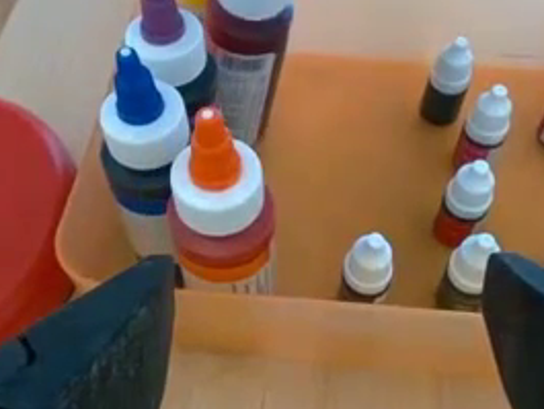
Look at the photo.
What's the distance between the translucent orange tray at pixel (411, 311) and pixel (120, 210)?
[a] 10.3 centimeters
[b] 6.8 centimeters
[c] 15.7 centimeters
[a]
What's the distance from my viewpoint to pixel (269, 348)?
[a] 25.1 centimeters
[b] 12.9 centimeters
[a]
Please tell me the depth of the translucent orange tray at pixel (411, 311) as seen from the camera.
[a] 11.0 centimeters
[b] 20.3 centimeters
[b]
Estimate the distance from the camera to pixel (501, 280).
[a] 10.1 centimeters
[b] 2.8 centimeters
[c] 5.3 centimeters
[d] 1.5 centimeters
[a]
